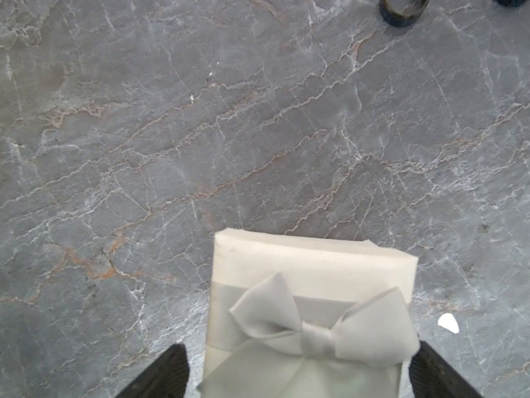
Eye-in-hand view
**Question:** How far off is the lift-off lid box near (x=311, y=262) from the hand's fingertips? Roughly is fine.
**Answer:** 4 centimetres

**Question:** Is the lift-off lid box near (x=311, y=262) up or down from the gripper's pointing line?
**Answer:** up

